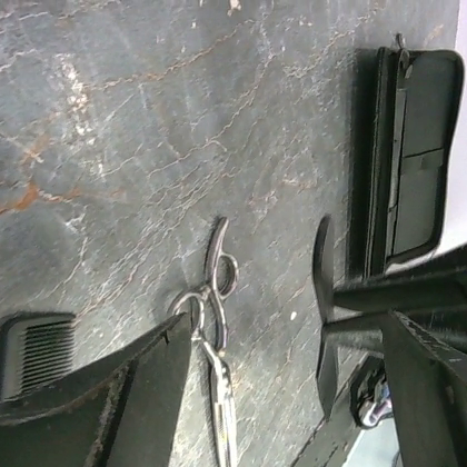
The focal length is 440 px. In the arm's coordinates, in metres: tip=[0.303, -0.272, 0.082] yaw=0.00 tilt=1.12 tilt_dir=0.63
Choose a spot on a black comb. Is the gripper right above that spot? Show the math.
Black comb: at (36, 341)
Where the gripper would land: (135, 284)
Error right in the picture ≈ -0.046 m
Error up in the picture ≈ -0.007 m
Picture right, in the arm's axes = (cos(yaw), sin(yaw)) = (cos(0.00), sin(0.00)) = (1.000, 0.000)
Picture up, in the arm's axes = (-sin(yaw), cos(yaw)) = (0.000, 1.000)
Move = error right * picture right + error up * picture up = -0.046 * (1.000, 0.000) + (-0.007) * (0.000, 1.000) = (-0.046, -0.007) m
Goal = tip + move = (0.303, -0.272) + (-0.046, -0.007) = (0.257, -0.279) m
Distance to move = sqrt((-0.046)^2 + (-0.007)^2) = 0.047 m
Lined up (within 0.02 m)? 0.047 >= 0.02, so no
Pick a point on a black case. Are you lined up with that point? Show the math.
Black case: at (419, 86)
Where the gripper would land: (135, 284)
Error right in the picture ≈ 0.353 m
Error up in the picture ≈ 0.101 m
Picture right, in the arm's axes = (cos(yaw), sin(yaw)) = (cos(0.00), sin(0.00)) = (1.000, 0.000)
Picture up, in the arm's axes = (-sin(yaw), cos(yaw)) = (0.000, 1.000)
Move = error right * picture right + error up * picture up = 0.353 * (1.000, 0.000) + 0.101 * (0.000, 1.000) = (0.353, 0.101) m
Goal = tip + move = (0.303, -0.272) + (0.353, 0.101) = (0.656, -0.171) m
Distance to move = sqrt(0.353^2 + 0.101^2) = 0.367 m
Lined up (within 0.02 m)? 0.367 >= 0.02, so no
